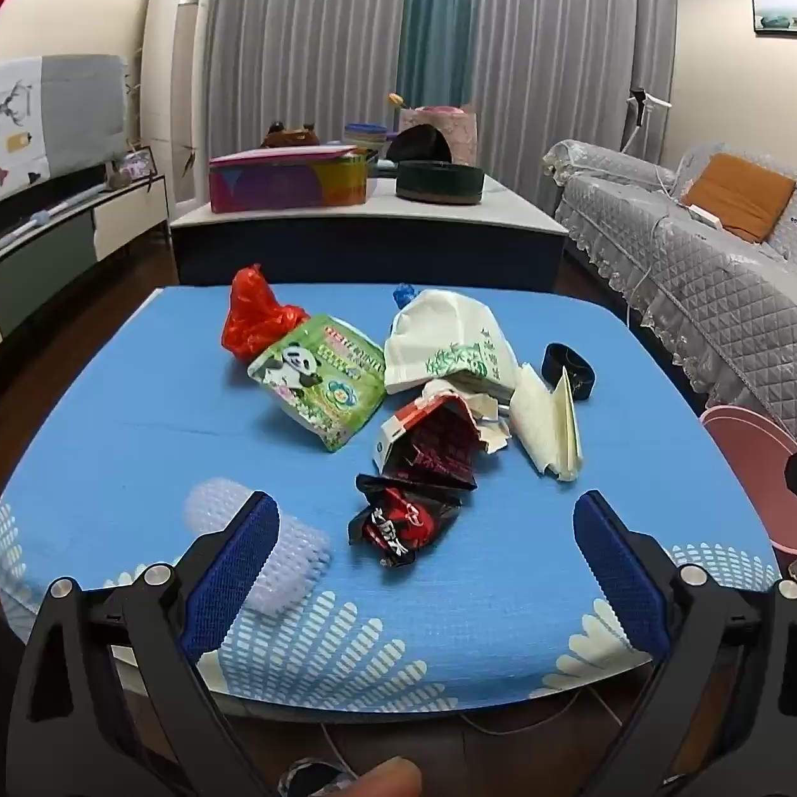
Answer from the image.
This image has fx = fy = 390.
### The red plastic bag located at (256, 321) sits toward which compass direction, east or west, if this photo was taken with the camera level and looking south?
east

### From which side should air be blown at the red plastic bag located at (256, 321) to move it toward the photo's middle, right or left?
left

